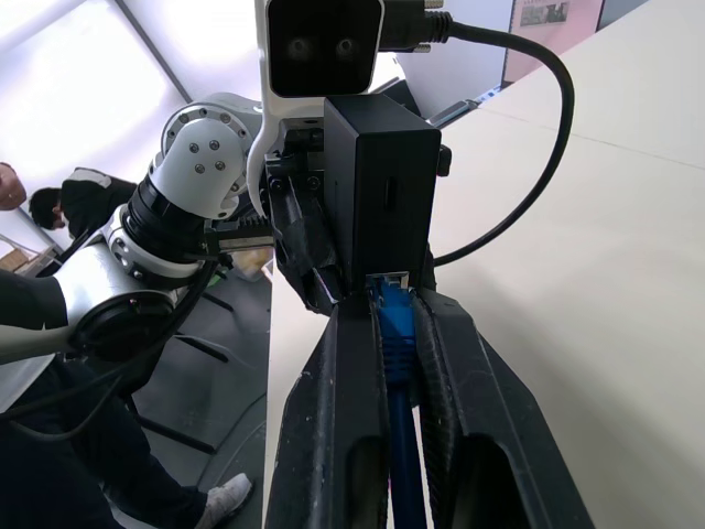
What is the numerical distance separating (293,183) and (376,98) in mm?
51

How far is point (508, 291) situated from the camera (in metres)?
0.311

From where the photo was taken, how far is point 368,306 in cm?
8.3

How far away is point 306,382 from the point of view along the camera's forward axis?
6.8 cm

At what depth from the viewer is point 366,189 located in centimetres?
9.8

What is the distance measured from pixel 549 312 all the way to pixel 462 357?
0.240 m

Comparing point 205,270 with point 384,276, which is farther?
point 205,270

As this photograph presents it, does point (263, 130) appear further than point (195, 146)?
No

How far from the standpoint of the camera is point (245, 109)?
23.6 centimetres

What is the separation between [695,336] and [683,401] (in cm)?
4.0

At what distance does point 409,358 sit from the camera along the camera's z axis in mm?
83

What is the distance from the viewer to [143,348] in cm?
29.6

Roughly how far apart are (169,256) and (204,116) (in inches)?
3.67

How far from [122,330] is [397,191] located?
245mm

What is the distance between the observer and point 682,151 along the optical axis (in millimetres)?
337

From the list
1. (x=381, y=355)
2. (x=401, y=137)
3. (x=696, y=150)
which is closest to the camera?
(x=381, y=355)

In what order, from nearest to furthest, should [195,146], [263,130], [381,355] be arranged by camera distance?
[381,355] < [263,130] < [195,146]

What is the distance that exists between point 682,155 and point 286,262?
34.8 centimetres

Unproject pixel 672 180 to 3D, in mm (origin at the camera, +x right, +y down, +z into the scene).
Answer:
(240, -62, 317)

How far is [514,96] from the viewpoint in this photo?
60.3 centimetres

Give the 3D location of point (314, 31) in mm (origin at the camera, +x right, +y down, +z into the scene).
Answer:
(-10, -76, 140)

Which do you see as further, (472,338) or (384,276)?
(384,276)

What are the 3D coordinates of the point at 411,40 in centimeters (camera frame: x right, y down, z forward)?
(2.4, -8.3, 16.0)
